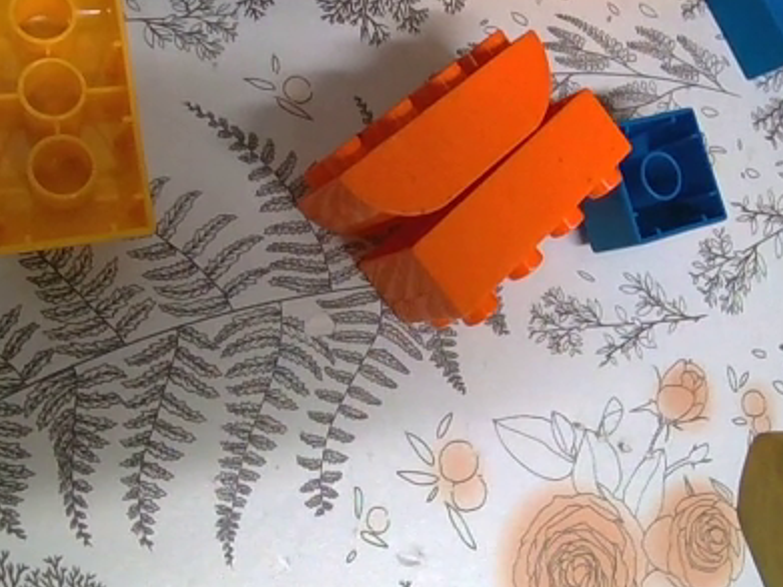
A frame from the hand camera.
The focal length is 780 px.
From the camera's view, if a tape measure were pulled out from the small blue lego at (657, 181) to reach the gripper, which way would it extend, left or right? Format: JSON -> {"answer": "left"}
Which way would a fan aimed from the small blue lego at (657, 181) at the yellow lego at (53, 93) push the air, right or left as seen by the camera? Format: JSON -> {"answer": "left"}
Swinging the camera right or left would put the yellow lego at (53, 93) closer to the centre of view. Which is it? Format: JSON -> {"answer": "left"}
